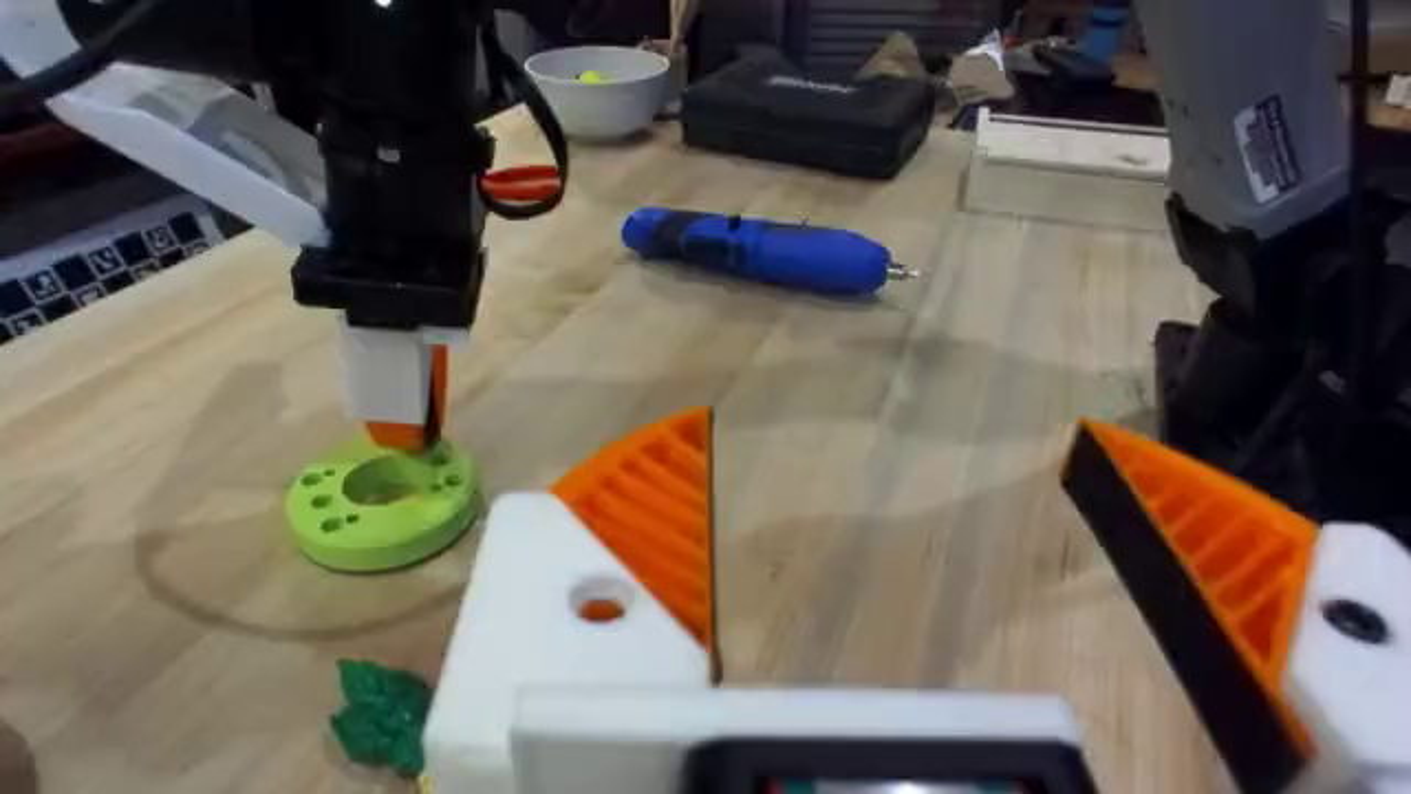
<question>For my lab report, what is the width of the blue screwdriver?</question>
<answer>4.5 centimeters</answer>
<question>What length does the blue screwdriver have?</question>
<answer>23.0 centimeters</answer>
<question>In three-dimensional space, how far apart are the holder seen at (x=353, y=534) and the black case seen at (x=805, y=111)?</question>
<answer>59.3 centimeters</answer>
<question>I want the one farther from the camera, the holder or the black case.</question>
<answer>the black case</answer>
